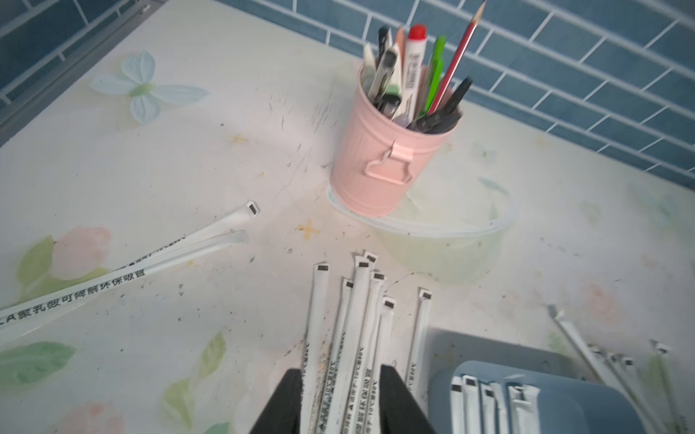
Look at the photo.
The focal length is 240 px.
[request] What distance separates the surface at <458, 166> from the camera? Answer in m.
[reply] About 0.372 m
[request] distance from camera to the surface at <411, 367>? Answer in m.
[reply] About 0.225 m
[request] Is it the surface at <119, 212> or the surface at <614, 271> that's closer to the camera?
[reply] The surface at <119, 212>
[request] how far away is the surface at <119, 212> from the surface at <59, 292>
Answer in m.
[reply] About 0.073 m
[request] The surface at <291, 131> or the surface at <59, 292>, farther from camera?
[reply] The surface at <291, 131>
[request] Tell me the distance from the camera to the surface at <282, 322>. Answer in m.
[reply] About 0.218 m
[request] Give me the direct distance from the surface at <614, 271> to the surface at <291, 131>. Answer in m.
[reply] About 0.501 m
